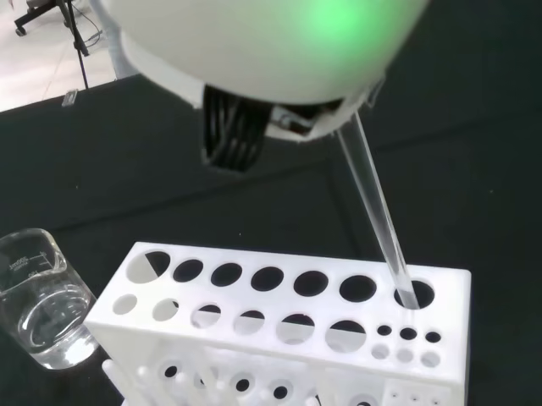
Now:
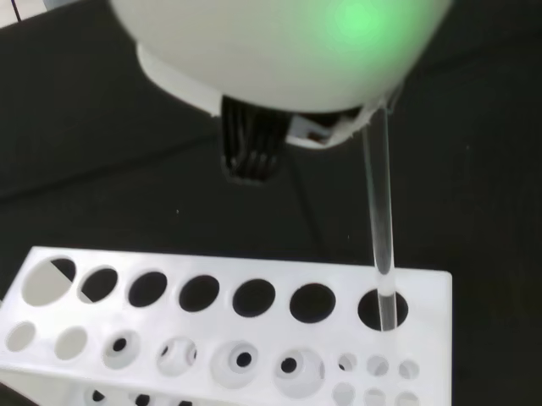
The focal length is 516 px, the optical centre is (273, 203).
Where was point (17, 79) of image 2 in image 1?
[107, 129]
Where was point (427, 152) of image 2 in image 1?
[456, 197]
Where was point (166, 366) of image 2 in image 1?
[239, 330]
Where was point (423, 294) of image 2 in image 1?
[446, 284]
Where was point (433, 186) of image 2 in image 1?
[461, 224]
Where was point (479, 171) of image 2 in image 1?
[501, 214]
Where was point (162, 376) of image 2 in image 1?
[237, 334]
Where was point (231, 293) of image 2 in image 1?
[293, 279]
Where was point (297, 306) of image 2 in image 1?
hidden
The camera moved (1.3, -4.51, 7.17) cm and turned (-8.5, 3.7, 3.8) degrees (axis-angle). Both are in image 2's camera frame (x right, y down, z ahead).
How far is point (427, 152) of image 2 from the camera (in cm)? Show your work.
In image 1: (456, 197)
Lens distortion: small
With the camera's turn undone = (456, 197) rotated by (8.5, -3.7, -3.8) degrees = (418, 110)
Disparity in y = 110 − 152 = -42 px
Pixels from centre = 110 − 203 = -93 px
Depth = (focal length × move down − pixels from centre × move ahead) / disparity = (516 × (-4.51) − (-93) × 7.17) / (-42) = (-2327.16 − (-666.81)) / (-42) = -1660.35 / (-42) = 39.5 cm
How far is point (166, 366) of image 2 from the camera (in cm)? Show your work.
In image 1: (239, 330)
Lens distortion: small
With the camera's turn undone = (239, 330) rotated by (8.5, -3.7, -3.8) degrees = (212, 255)
Disparity in y = 255 − 366 = -111 px
Pixels from centre = 255 − 203 = 52 px
Depth = (focal length × move down − pixels from centre × move ahead) / disparity = (516 × (-4.51) − 52 × 7.17) / (-111) = (-2327.16 − 372.84) / (-111) = -2700 / (-111) = 24.3 cm
